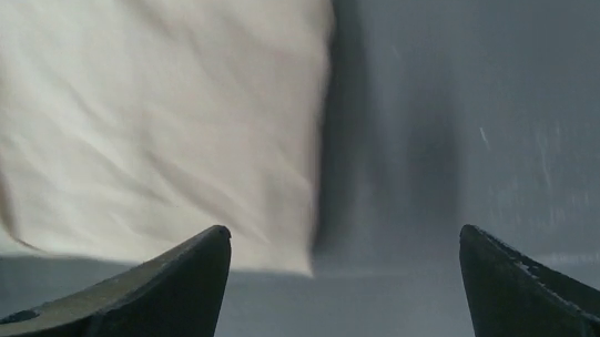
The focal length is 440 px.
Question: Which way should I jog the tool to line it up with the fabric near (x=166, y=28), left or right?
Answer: Left

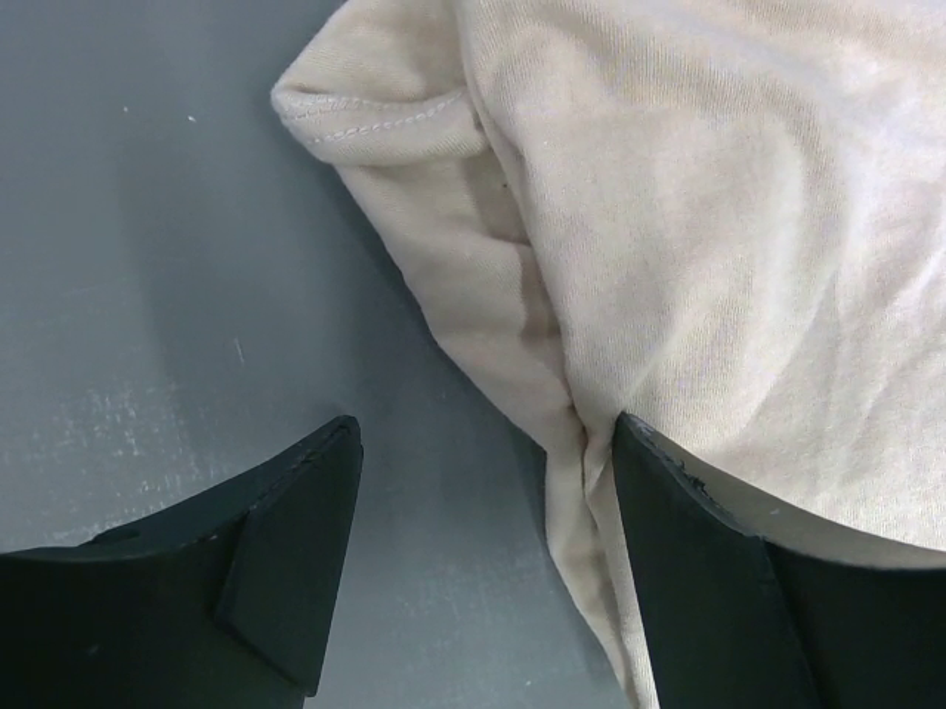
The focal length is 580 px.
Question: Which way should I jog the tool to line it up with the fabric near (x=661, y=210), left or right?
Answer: Right

